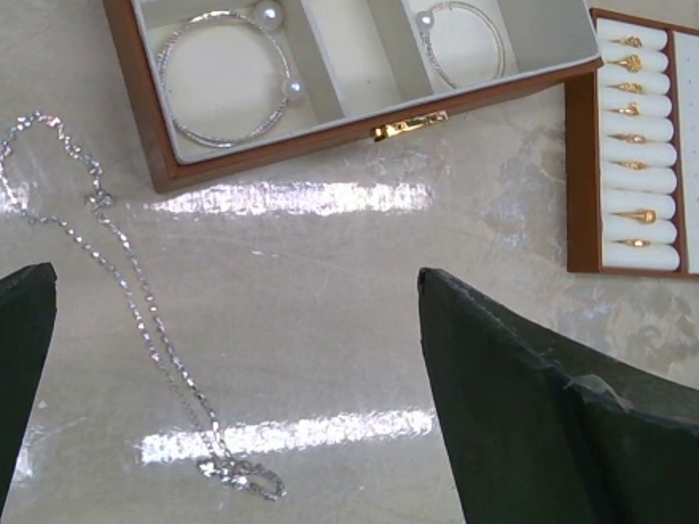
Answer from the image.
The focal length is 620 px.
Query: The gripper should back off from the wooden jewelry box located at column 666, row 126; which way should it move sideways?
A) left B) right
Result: A
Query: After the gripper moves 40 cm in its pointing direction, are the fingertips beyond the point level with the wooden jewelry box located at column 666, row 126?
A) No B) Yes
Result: B
